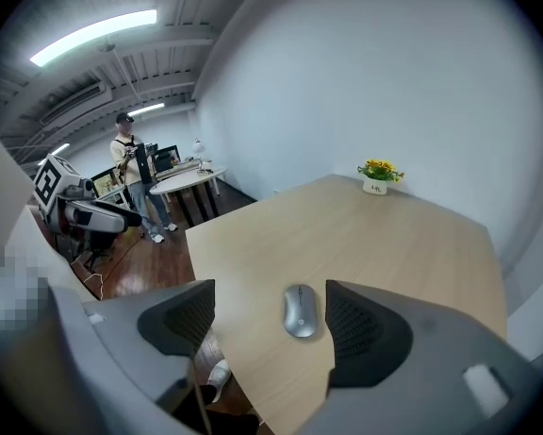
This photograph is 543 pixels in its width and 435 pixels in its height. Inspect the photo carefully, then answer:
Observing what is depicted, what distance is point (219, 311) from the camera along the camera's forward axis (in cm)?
26.4

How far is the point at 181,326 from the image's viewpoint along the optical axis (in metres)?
0.053

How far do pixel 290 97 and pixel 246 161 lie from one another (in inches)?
46.91

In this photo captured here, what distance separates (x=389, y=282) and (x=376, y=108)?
86.3 cm

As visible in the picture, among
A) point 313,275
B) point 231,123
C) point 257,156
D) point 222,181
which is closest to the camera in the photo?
point 313,275

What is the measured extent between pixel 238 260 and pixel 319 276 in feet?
0.724

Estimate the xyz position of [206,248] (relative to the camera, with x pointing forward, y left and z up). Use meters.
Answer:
(0.448, 0.215, -0.104)

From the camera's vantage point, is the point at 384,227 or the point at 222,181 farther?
the point at 222,181

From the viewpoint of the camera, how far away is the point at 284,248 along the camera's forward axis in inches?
16.20

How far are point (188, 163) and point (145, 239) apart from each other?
1.692 metres

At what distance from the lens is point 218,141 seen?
2668 mm

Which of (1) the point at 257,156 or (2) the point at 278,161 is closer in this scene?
(2) the point at 278,161

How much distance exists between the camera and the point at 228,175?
289.9 centimetres

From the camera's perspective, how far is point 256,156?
68.46 inches

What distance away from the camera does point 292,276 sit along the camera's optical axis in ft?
1.072

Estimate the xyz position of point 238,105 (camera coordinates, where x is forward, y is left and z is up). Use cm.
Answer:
(162.3, 46.5, 154.0)

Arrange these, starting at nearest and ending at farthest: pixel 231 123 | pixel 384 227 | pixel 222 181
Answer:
pixel 384 227, pixel 231 123, pixel 222 181

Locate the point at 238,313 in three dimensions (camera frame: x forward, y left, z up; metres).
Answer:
(0.259, 0.067, -0.199)

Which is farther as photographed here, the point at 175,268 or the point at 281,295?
the point at 175,268

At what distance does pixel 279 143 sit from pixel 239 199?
1526mm

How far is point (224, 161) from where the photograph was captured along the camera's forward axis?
9.113 feet

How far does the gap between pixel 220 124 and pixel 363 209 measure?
282.0 cm

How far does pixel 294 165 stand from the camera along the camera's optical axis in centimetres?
127.6
